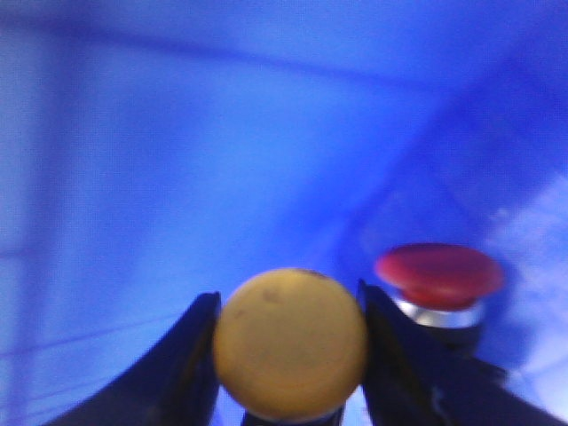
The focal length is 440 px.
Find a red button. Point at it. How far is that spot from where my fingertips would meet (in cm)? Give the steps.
Where the fingertips would meet: at (292, 322), depth ≈ 11.7 cm
Red button: at (440, 277), depth ≈ 13.8 cm
Forward = object depth − fingertip depth = 13.8 − 11.7 = 2.1 cm
Right of the fingertips ≈ 4.7 cm
Down from the fingertips ≈ -0.8 cm
Distance = √(forward² + right² + down²) = √(2.1² + 4.7² + (-0.8)²) = 5.2 cm
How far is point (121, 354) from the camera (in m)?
0.224
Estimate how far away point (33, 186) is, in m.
0.114
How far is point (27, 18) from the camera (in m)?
0.082
